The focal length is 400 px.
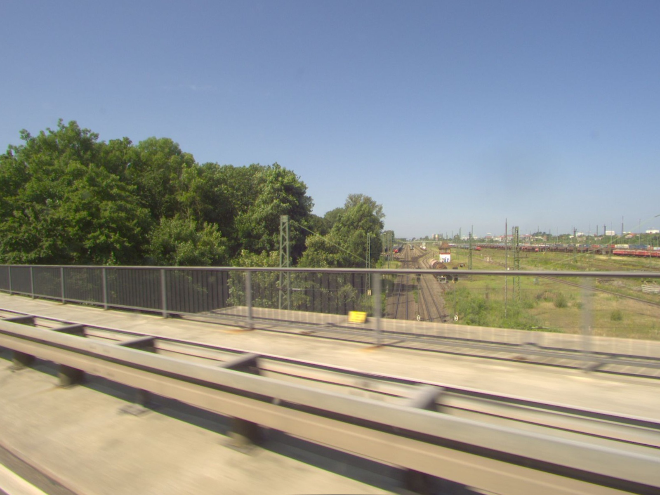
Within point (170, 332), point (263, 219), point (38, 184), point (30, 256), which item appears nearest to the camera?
point (170, 332)

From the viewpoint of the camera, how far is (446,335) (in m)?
42.8

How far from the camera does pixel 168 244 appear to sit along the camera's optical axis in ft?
128

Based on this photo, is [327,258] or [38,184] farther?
[327,258]

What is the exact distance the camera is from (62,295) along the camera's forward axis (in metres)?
10.9

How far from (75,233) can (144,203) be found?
22701mm

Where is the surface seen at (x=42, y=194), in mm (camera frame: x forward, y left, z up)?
(33143, 23196, 4095)

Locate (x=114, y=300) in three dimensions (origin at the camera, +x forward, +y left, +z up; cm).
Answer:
(921, 486, -114)

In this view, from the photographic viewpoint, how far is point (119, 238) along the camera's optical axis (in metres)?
31.5

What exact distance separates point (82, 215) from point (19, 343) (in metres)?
30.4

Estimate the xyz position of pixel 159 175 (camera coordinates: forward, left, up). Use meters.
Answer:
(52.25, 21.73, 8.77)

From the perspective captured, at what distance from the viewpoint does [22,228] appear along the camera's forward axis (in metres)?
27.8

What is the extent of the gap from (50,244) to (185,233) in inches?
594

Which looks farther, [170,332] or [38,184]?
[38,184]

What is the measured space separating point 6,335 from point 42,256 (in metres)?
28.0

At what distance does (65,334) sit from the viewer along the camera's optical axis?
3.73 meters

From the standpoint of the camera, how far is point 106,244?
30.8m

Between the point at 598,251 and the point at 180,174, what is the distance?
175 feet

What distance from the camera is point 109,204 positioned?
112ft

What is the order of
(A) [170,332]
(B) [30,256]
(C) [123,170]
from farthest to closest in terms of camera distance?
1. (C) [123,170]
2. (B) [30,256]
3. (A) [170,332]

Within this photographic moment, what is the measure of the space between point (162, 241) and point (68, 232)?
10923 mm

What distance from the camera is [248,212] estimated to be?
6372 centimetres

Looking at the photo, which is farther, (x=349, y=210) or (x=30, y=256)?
(x=349, y=210)
